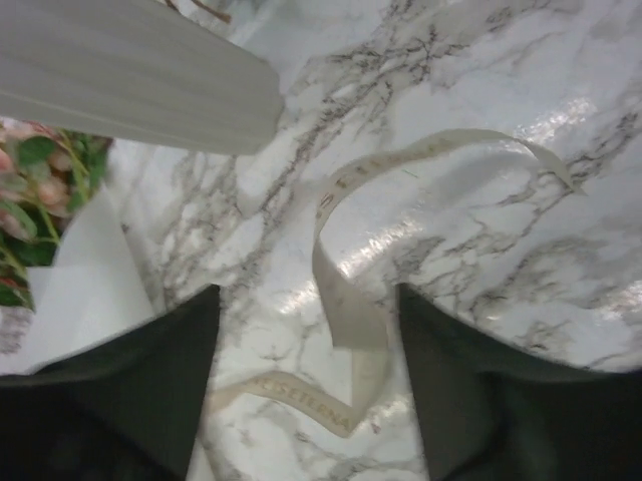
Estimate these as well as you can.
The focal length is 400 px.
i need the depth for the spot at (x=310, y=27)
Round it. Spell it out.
twelve inches
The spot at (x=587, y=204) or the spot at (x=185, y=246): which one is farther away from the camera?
the spot at (x=185, y=246)
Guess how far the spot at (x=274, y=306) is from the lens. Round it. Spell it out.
thirteen inches
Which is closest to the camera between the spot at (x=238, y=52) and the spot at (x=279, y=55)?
the spot at (x=238, y=52)
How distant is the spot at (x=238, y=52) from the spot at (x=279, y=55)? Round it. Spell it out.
two inches
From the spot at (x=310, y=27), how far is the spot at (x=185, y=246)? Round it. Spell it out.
nine inches
